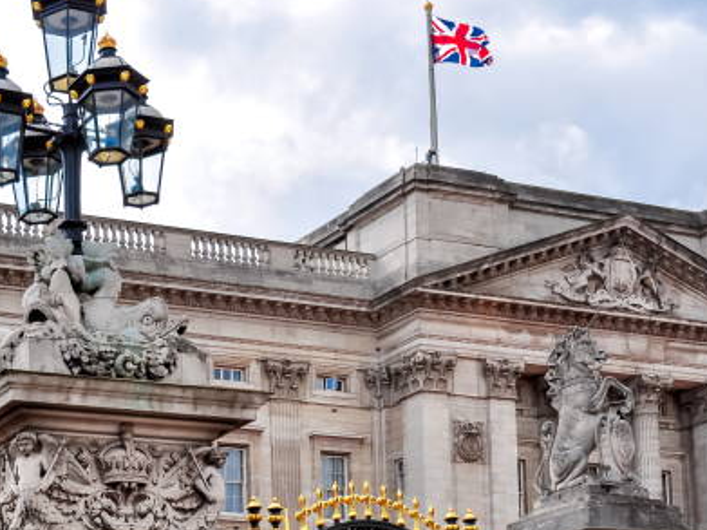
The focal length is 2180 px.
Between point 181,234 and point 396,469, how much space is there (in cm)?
788

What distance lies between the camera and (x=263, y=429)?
5271 cm

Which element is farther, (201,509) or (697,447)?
(697,447)

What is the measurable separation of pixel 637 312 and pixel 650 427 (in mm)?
3035

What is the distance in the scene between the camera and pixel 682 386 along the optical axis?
191ft

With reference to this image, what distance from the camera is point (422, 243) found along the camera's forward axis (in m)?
54.5

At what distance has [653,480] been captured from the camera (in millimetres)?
56286

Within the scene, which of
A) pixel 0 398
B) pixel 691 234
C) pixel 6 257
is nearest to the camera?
pixel 0 398

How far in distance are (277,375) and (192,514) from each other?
38285 millimetres

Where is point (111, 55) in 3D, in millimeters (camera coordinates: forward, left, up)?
(16323, 1822, 1577)

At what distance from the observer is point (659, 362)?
57.6 meters

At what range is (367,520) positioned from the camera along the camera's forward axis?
1751 cm

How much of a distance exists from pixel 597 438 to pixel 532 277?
37.6m

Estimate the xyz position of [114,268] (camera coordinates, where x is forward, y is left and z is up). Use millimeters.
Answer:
(15706, 1727, -26)

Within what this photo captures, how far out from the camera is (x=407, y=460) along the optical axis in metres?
53.3

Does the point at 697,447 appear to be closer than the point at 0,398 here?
No

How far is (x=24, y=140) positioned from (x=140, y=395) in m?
2.80

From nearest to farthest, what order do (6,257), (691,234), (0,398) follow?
(0,398), (6,257), (691,234)

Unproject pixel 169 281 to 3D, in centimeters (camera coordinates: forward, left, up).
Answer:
(5182, 440, -39)

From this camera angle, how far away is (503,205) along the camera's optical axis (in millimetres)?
56798

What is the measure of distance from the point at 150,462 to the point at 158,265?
37582 mm

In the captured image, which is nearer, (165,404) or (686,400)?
(165,404)

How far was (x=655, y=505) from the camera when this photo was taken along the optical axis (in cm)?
1845
